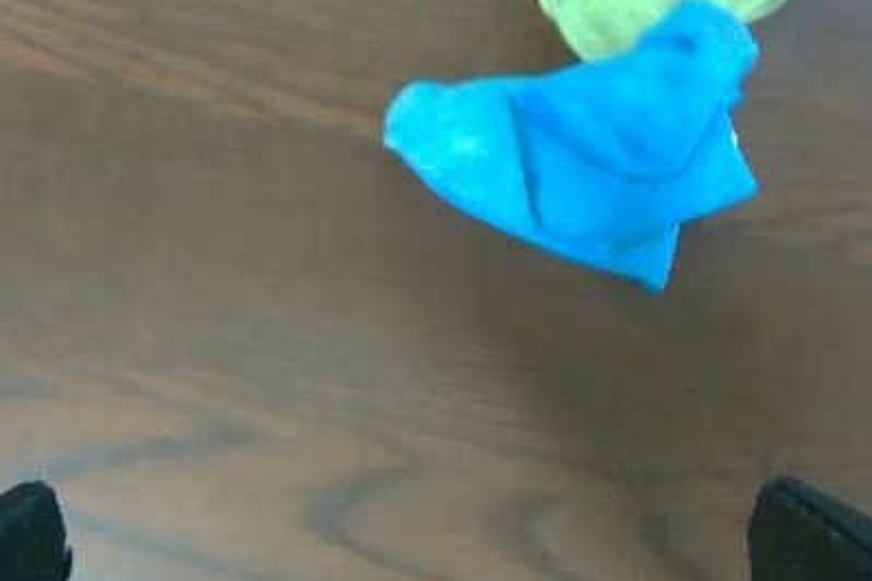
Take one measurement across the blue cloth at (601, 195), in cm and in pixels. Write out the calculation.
Physical size ≈ 13.2 cm
Opposite edges: (563, 70), (626, 274)
Size in pixels = √((626 - 563)² + (274 - 70)²) = 214 px
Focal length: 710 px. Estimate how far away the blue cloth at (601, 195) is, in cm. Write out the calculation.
Distance from the camera = focal length · physical size / size in pixels = 710 · 13.2 / 214 = 43.8 cm
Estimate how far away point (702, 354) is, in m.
0.406
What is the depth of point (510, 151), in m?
0.375
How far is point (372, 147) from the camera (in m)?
0.424
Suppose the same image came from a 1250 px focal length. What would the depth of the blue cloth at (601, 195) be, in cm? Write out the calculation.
Distance from the camera = focal length · physical size / size in pixels = 1250 · 13.2 / 214 = 77.1 cm
